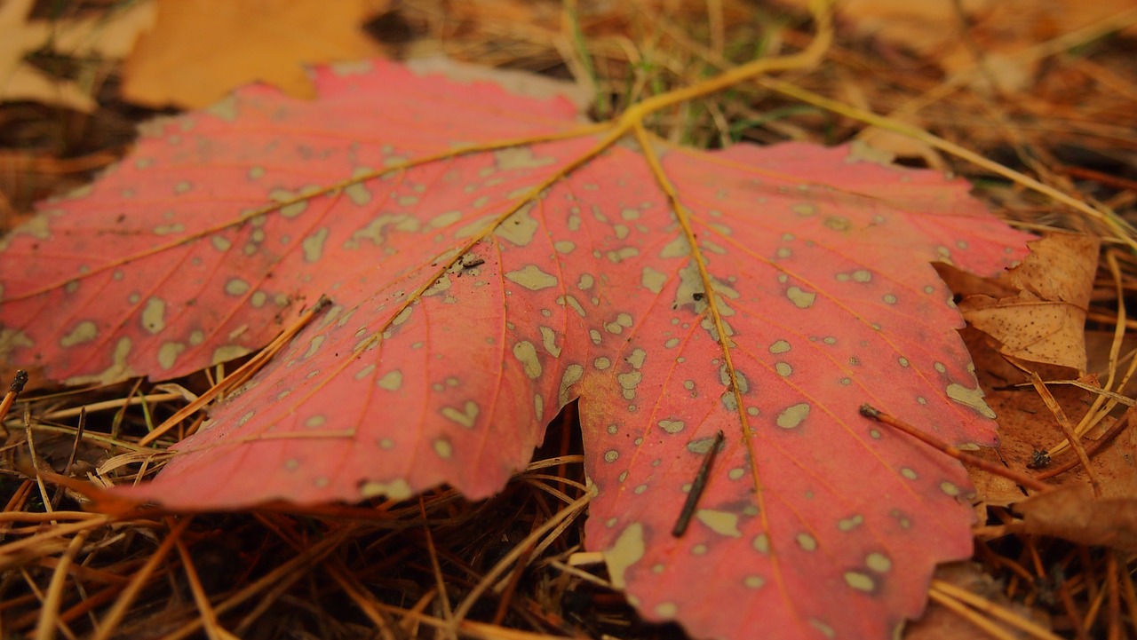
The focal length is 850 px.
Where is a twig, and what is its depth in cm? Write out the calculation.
Position in the image: (1067, 430)
Opposite edges: (1032, 372), (1101, 494)
Size in the image = sqrt((1101 - 1032)**2 + (494 - 372)**2) = 140 px
Physical size ~ 1.7 cm
Distance = focal length * physical size / size in the image = 850 * 1.7 / 140 = 10.3 cm
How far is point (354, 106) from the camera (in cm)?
12.9
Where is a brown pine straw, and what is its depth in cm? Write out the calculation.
Position in the image: (952, 450)
Opposite edges: (861, 409), (1050, 489)
Size in the image = sqrt((1050 - 861)**2 + (489 - 409)**2) = 205 px
Physical size ~ 2.2 cm
Distance = focal length * physical size / size in the image = 850 * 2.2 / 205 = 9.1 cm
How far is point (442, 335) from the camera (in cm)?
9.2
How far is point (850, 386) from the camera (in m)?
0.095
